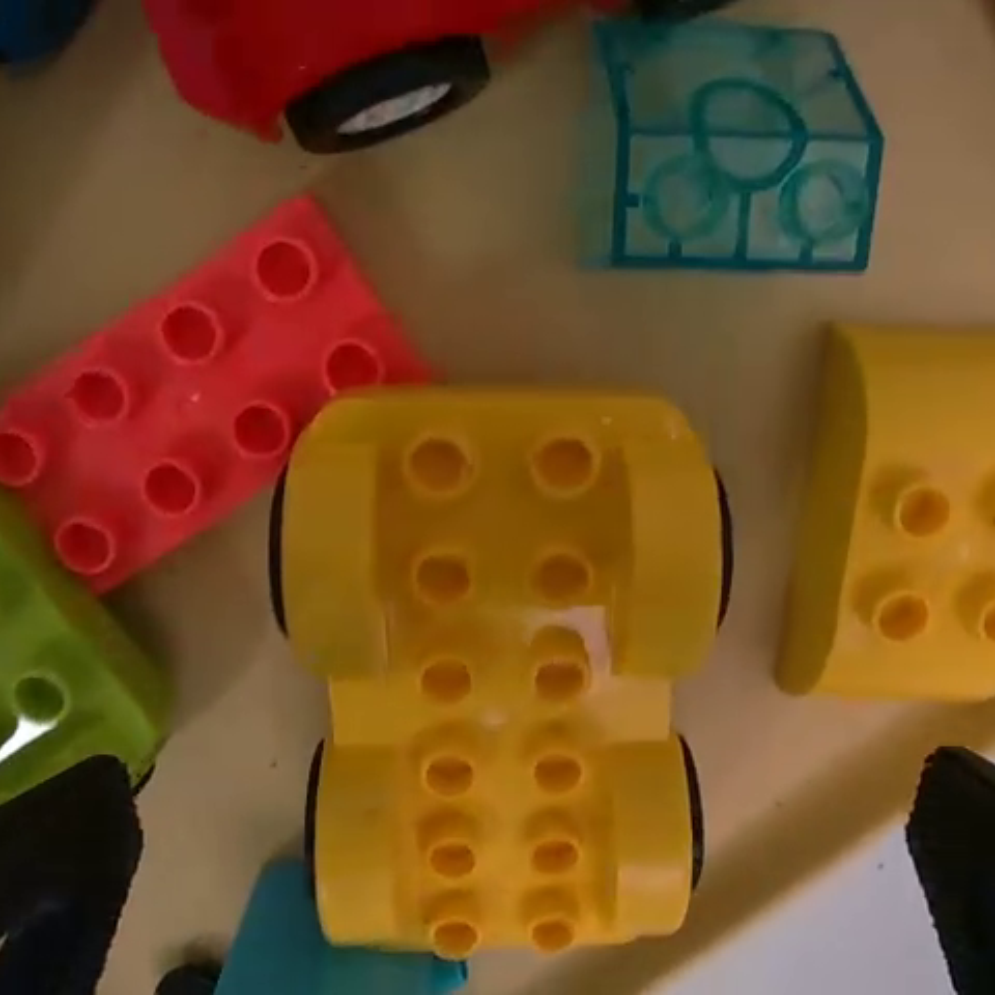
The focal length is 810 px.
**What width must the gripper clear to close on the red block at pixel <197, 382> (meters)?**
0.031 meters wide.

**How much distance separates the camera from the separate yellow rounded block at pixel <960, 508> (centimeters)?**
11.7 centimeters.

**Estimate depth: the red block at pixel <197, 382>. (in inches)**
I'd estimate 4.6 inches.

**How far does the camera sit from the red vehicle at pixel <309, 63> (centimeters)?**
Roughly 9.0 centimeters from the viewpoint.

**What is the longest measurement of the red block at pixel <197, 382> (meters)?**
Estimated 0.060 meters.

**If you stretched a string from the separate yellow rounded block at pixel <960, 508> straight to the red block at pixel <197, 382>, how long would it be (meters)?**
Roughly 0.113 meters in a straight line.

